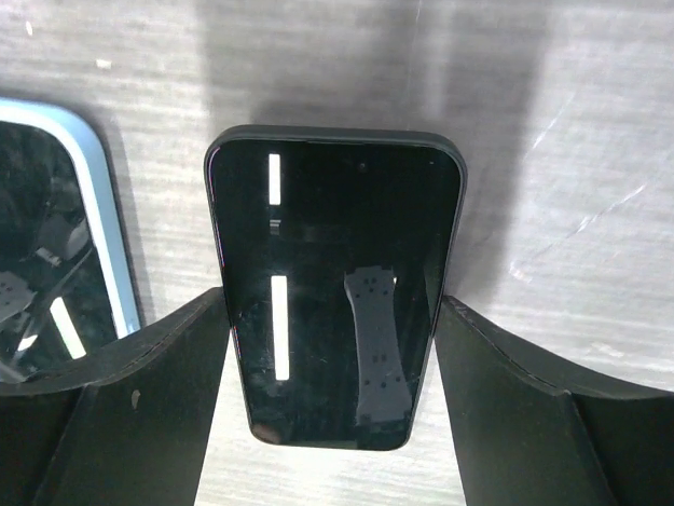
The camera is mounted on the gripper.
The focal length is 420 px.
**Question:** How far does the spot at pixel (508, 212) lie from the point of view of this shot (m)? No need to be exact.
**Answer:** Estimated at 0.13 metres.

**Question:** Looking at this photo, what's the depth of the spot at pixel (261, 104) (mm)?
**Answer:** I'd estimate 120 millimetres.

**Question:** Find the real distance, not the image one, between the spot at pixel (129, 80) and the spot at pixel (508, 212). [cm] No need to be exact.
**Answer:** About 12 centimetres, straight-line.

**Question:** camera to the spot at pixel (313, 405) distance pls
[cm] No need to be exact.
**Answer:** The camera is 17 centimetres from the spot at pixel (313, 405).

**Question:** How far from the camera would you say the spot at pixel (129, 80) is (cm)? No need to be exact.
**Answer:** Depth: 12 centimetres.

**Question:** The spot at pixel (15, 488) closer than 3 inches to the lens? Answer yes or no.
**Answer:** Yes

